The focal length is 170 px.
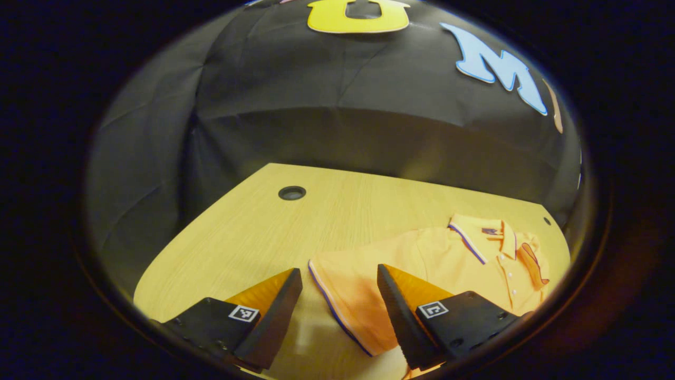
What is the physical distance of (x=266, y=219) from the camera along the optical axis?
9.91 inches

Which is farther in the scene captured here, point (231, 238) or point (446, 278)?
point (231, 238)

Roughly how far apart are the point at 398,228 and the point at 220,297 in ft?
0.88

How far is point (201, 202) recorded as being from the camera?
0.62 meters

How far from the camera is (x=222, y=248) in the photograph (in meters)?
0.18

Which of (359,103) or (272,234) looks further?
(359,103)

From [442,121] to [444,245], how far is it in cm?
31.0

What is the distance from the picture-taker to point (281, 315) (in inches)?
2.99

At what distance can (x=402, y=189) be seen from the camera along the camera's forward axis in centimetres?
35.8

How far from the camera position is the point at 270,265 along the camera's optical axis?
0.18 metres

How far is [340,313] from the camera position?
0.412 ft

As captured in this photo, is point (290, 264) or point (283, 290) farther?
point (290, 264)

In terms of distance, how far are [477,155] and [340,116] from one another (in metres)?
0.37

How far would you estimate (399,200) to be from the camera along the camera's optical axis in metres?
0.32

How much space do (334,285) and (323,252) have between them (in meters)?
0.05

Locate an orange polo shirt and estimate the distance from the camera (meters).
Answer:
(464,258), 0.174 meters

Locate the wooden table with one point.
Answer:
(237, 237)

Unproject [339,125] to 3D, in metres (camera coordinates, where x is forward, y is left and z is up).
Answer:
(0.372, -0.004, 0.188)

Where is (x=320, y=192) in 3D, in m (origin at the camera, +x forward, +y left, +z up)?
(0.331, 0.034, 0.004)
